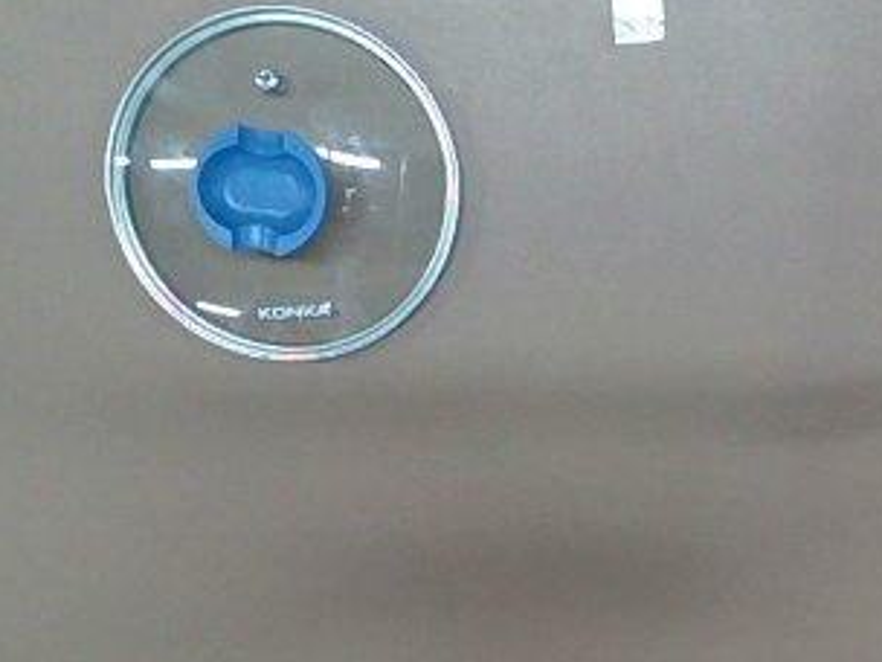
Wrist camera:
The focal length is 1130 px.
Question: What does the lid measure across?
Answer: ~17.2 cm

Question: Depth reading at the lid?
Answer: ~51.2 cm

